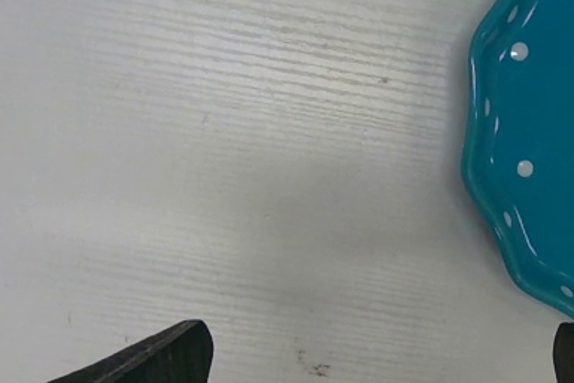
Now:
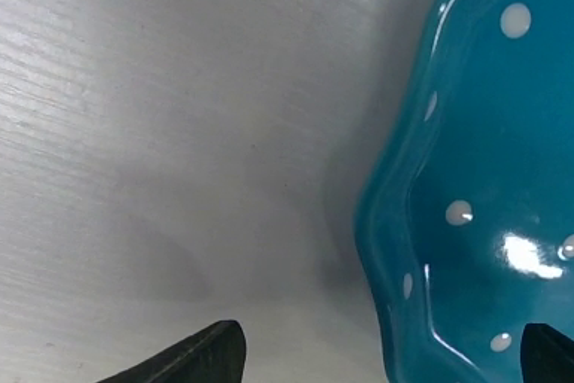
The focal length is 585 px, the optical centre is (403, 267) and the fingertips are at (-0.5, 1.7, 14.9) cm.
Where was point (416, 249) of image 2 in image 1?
[506, 193]
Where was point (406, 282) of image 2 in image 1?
[505, 216]
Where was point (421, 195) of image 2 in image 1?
[498, 161]
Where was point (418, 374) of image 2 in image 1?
[532, 277]
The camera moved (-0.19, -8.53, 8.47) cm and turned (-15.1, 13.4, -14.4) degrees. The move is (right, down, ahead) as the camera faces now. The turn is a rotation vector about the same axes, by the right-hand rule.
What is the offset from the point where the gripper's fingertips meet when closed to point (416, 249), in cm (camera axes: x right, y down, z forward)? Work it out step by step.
Same point in image 1: (506, 193)
Lens distortion: small
With the camera's turn undone = (506, 193) rotated by (15.1, -13.4, 14.4) degrees = (407, 44)
Shift in y = 44 - 249 = -205 px
Pixels from centre = 44 - 267 = -223 px
Depth = (focal length * move down - pixels from centre * move ahead) / shift = (585 * (-8.53) - (-223) * 8.47) / (-205) = (-4990.05 - (-1888.81)) / (-205) = -3101.24 / (-205) = 15.1 cm
Right of the camera = (x - centre x) * depth / focal length = (416 - 403) * 15.1 / 585 = 0.3 cm
Down from the camera = (y - centre y) * depth / focal length = (249 - 267) * 15.1 / 585 = -0.5 cm
From the fingertips = (right, down, depth) - fingertips = (0.3, -0.5, 15.1) - (-0.5, 1.7, 14.9) = (0.8, -2.2, 0.2) cm
If I closed now, would that point be between the fingertips? no
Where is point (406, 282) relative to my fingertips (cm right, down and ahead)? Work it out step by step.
Same point in image 1: (505, 216)
Lens distortion: small
With the camera's turn undone = (505, 216) rotated by (15.1, -13.4, 14.4) degrees = (399, 68)
Shift in y = 68 - 282 = -214 px
Pixels from centre = 68 - 267 = -199 px
Depth = (focal length * move down - pixels from centre * move ahead) / shift = (585 * (-8.53) - (-199) * 8.47) / (-214) = (-4990.05 - (-1685.53)) / (-214) = -3304.52 / (-214) = 15.4 cm
Right of the camera = (x - centre x) * depth / focal length = (406 - 403) * 15.4 / 585 = 0.1 cm
Down from the camera = (y - centre y) * depth / focal length = (282 - 267) * 15.4 / 585 = 0.4 cm
From the fingertips = (right, down, depth) - fingertips = (0.1, 0.4, 15.4) - (-0.5, 1.7, 14.9) = (0.6, -1.3, 0.5) cm
If I closed now, would that point be between the fingertips? maybe
